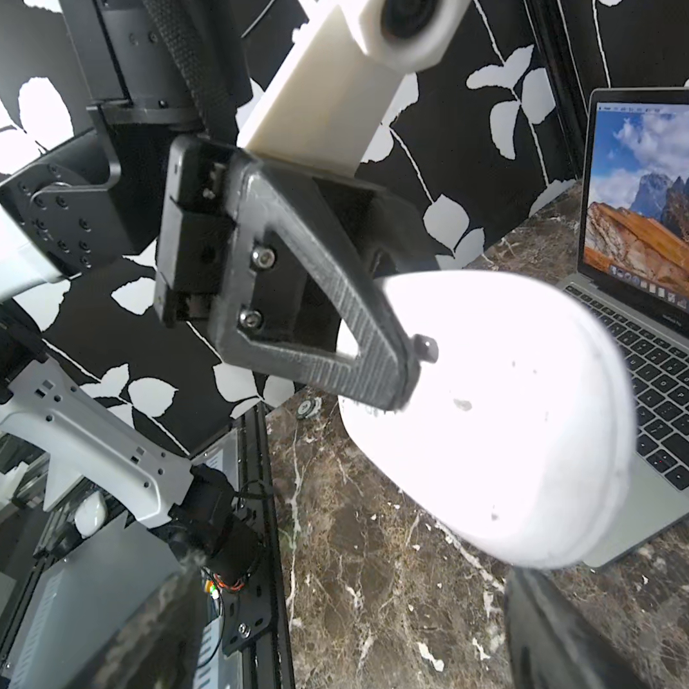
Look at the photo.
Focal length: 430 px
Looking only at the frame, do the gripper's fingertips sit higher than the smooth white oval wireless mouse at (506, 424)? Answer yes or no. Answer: no
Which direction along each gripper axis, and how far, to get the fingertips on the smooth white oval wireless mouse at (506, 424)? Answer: right 0.030 metres, up 0.037 metres, forward 0.006 metres
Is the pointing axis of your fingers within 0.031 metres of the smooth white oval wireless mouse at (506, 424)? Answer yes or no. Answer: no
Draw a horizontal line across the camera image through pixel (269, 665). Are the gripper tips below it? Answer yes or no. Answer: no
